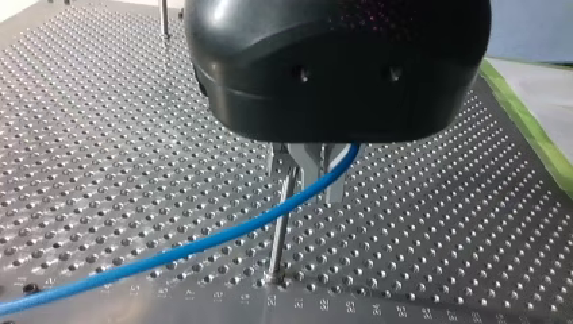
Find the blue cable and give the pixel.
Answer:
(204, 246)

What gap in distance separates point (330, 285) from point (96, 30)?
59.0 cm

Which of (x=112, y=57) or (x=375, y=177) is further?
(x=112, y=57)

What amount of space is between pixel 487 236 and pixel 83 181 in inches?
15.19

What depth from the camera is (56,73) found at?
0.541 m

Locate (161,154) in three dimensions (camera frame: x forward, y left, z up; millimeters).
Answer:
(432, 136, 21)

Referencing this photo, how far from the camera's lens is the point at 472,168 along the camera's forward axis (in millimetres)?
491

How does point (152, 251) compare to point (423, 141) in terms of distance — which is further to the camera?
point (423, 141)

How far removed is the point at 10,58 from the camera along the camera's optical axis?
55.8 cm

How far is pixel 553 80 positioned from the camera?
0.791m

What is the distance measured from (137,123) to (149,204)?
0.142 m

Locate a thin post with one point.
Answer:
[280,224]

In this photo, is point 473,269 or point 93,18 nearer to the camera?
point 473,269

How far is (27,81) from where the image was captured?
0.515m

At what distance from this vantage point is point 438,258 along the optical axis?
36.5 cm

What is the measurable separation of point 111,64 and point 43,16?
224 millimetres

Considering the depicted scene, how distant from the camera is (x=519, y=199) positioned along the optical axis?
453mm

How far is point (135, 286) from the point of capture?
302 mm

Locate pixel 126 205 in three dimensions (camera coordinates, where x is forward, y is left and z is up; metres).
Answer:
(0.366, 0.146, -0.028)
